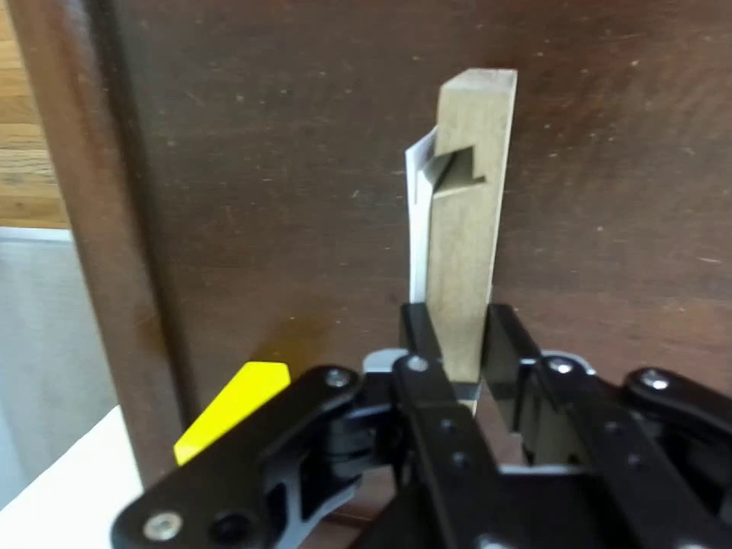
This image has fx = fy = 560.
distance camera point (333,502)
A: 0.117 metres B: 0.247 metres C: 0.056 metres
A
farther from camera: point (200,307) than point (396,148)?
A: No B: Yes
B
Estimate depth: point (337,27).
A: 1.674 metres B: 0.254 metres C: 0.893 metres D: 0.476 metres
B
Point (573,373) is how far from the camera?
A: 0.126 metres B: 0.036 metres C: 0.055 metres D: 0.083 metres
A
